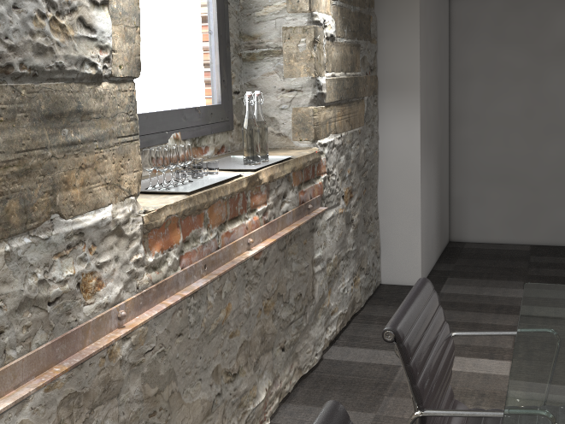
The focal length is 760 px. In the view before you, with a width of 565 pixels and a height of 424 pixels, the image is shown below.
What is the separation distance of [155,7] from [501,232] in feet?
13.2

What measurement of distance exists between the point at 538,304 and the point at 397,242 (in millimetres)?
2735

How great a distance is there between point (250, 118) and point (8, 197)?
1.54 metres

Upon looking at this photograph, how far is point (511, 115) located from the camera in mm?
5975

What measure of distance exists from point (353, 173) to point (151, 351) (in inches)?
92.2

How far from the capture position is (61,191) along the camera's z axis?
6.09ft

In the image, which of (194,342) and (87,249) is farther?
(194,342)

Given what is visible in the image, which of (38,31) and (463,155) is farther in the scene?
(463,155)

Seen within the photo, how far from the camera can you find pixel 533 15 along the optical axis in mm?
5781

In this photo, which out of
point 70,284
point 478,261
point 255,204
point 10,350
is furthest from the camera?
point 478,261

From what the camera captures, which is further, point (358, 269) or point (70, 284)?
point (358, 269)

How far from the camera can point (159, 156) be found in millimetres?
2481

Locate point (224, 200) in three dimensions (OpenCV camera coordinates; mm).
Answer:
(-204, -41, 2689)

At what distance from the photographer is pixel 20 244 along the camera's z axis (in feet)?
5.65

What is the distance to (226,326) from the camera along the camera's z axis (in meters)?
2.77

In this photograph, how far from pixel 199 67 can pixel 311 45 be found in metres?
0.61

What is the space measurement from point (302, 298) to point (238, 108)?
3.26ft

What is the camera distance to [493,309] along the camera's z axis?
14.8 ft

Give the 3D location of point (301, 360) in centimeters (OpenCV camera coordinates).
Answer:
(9, 70, 358)

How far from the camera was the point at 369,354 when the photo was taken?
3.91 metres

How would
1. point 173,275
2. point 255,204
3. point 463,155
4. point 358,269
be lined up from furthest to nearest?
point 463,155, point 358,269, point 255,204, point 173,275

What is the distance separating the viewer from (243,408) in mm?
2934

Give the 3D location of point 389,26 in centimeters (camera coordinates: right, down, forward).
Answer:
(69, -119, 483)
